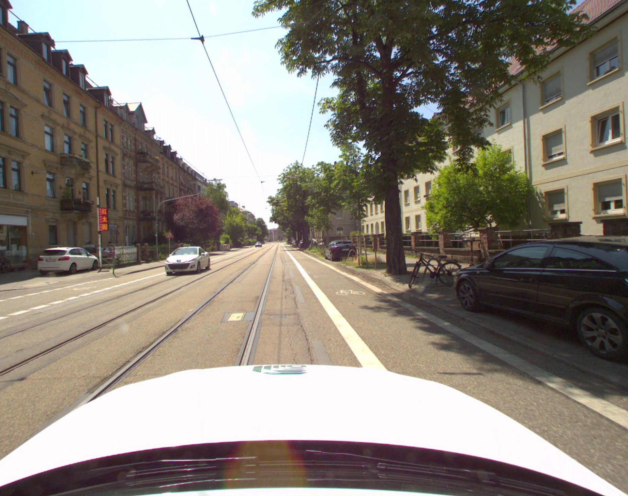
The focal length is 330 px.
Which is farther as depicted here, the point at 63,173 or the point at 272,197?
the point at 272,197

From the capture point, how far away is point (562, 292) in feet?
15.8

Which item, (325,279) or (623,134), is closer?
(325,279)

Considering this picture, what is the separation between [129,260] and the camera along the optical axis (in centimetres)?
2396

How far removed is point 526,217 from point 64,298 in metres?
23.1

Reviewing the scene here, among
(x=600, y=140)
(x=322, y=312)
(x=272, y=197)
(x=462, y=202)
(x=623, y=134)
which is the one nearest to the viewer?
(x=322, y=312)

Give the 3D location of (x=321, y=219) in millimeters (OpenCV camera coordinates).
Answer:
(474, -2730, 32090)

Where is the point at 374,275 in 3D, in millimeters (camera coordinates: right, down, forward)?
(2050, 957, 12247)

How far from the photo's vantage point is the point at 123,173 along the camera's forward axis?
116 ft

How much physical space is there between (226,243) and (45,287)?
53221 millimetres

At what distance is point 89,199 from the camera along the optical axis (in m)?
26.2

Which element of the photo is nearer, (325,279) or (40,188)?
(325,279)

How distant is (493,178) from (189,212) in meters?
35.8

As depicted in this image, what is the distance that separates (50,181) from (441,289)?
94.9 feet

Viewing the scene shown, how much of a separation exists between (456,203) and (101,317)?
63.5 feet

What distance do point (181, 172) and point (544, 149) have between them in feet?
177

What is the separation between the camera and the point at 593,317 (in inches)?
178

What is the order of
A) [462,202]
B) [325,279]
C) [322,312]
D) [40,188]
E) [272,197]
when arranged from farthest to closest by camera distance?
[272,197] → [40,188] → [462,202] → [325,279] → [322,312]

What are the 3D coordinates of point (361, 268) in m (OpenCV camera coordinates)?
(1.92, 0.88, 14.69)

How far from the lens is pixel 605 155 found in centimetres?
1611

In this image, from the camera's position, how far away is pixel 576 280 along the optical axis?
4674 millimetres

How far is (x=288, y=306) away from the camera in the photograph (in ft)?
23.7

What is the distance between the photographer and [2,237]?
19.5 m
